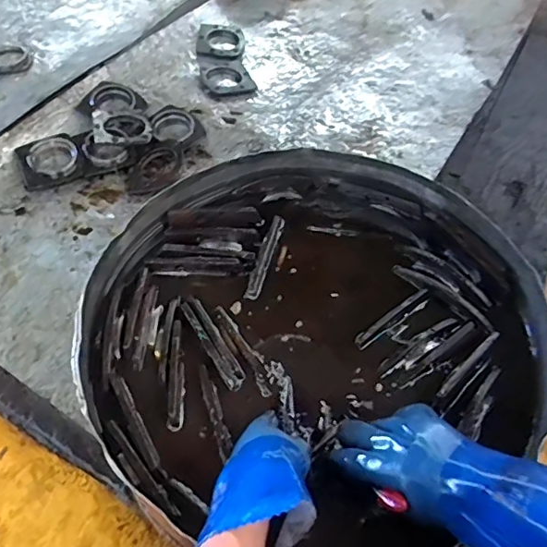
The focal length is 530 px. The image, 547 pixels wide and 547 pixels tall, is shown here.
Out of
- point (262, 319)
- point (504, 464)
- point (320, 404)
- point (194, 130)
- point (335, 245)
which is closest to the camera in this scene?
point (504, 464)

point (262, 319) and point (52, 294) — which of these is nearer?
point (262, 319)

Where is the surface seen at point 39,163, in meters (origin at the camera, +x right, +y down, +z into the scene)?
(-0.596, -0.281, 1.332)

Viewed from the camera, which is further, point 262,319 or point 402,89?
point 402,89

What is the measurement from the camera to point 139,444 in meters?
0.597

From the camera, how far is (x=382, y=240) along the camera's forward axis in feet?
2.661

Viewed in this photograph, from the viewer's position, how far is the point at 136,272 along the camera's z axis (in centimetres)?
75.0

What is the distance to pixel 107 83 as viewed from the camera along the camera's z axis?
1555mm

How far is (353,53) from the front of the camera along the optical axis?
6.229 feet

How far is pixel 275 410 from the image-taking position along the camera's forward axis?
0.639 metres

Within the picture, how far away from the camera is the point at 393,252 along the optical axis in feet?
2.612

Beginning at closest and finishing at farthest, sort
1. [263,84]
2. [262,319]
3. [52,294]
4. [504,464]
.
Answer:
[504,464]
[262,319]
[52,294]
[263,84]

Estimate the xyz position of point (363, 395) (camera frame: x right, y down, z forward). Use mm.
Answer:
(110, 150, 653)

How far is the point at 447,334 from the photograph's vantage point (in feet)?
2.301

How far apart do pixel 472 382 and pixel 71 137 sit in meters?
1.183

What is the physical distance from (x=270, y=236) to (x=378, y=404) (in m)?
0.293

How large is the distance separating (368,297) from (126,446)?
371mm

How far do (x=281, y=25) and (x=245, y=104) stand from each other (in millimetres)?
598

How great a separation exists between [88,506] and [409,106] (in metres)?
1.439

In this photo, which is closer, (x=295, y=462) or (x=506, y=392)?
(x=295, y=462)

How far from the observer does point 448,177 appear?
1442 millimetres

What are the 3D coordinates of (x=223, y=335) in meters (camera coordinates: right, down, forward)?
(-0.066, 0.082, 0.701)

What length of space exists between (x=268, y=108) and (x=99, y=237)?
0.674 m
